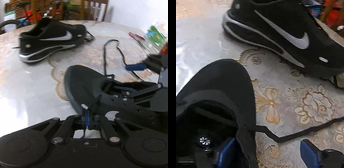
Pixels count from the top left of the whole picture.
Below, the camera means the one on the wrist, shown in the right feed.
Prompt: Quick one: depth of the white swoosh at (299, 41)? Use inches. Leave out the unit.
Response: 12.3

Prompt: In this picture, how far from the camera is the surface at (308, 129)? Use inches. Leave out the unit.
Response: 10.3

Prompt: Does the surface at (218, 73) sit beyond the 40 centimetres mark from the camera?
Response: no

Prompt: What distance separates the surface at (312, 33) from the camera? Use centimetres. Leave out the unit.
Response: 30.8

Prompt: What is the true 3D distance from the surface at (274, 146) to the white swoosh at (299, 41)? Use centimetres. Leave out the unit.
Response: 19.2

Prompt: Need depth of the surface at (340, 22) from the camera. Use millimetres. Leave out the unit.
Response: 1336

